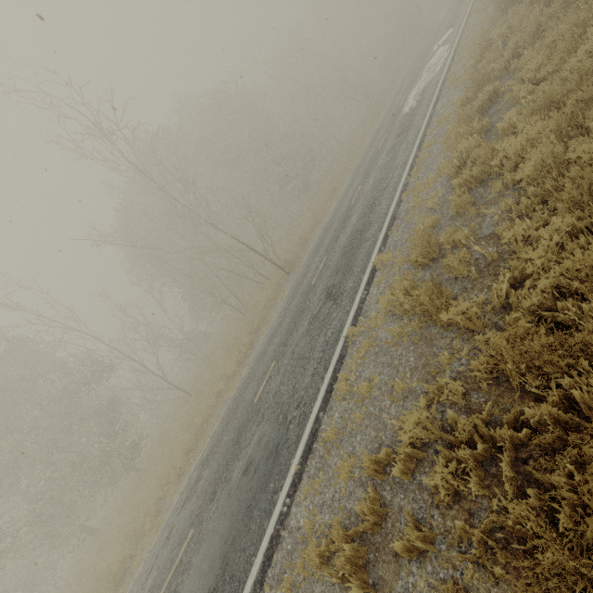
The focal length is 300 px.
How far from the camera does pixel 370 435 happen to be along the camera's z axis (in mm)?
4867

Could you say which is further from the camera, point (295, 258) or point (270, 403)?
point (295, 258)

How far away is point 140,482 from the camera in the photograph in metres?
19.3

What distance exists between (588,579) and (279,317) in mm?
11641

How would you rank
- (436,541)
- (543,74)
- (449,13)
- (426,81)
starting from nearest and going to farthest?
(436,541), (543,74), (426,81), (449,13)

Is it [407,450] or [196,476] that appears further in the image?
[196,476]

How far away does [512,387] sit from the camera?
3541mm

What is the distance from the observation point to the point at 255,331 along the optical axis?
56.7 feet

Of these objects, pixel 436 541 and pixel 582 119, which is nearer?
pixel 436 541

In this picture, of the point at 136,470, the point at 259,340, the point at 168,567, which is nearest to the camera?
the point at 168,567

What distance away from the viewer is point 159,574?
7930 mm

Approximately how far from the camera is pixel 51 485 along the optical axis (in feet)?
56.6

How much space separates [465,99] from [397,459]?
11374 mm

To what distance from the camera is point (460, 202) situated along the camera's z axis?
241 inches

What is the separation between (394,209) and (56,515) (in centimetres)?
2444

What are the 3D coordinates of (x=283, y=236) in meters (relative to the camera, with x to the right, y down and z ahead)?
(-1.40, -6.23, 30.92)

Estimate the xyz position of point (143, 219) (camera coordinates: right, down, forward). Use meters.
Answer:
(-14.32, -7.22, 27.69)

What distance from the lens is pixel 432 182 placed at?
8.59 m

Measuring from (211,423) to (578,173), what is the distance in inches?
562

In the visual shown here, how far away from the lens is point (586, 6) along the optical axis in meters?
6.61

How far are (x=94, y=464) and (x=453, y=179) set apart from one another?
24.2m

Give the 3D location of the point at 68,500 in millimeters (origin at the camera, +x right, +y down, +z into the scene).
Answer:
(-14865, 13297, 19297)
